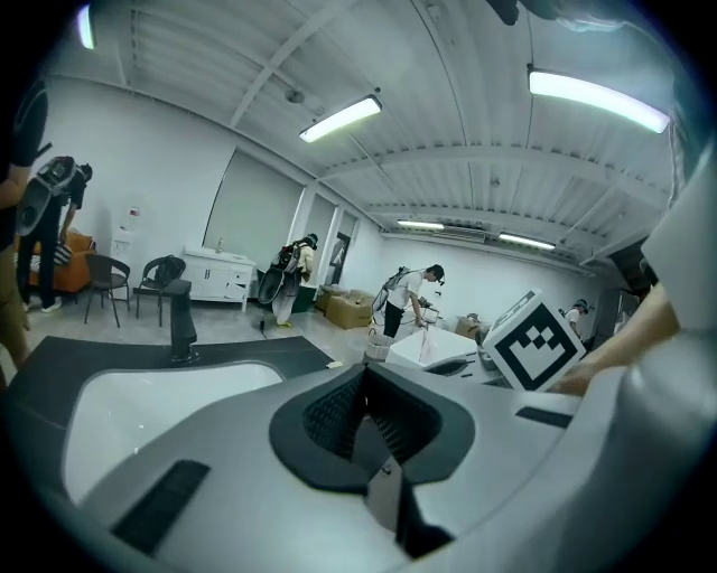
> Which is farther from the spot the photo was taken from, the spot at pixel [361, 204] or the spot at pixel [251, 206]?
The spot at pixel [361, 204], it's more distant.
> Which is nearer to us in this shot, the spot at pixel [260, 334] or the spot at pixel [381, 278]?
The spot at pixel [260, 334], I think.
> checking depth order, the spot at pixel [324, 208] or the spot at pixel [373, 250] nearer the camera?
the spot at pixel [324, 208]
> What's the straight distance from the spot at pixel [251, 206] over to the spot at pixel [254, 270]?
Close to 1.14 m.
